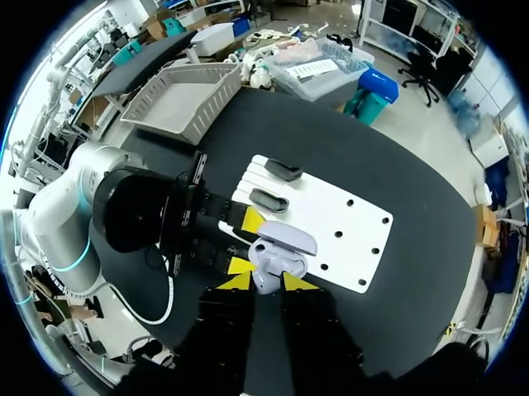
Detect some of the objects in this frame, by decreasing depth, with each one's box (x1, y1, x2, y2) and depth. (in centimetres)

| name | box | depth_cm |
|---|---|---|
| teal trash bin | [356, 92, 388, 125] | 95.1 |
| gray plastic basket | [121, 63, 241, 145] | 41.6 |
| black plastic handle | [264, 159, 303, 182] | 28.9 |
| black plastic handle | [250, 188, 289, 213] | 28.2 |
| white board with holes | [232, 155, 393, 293] | 27.9 |

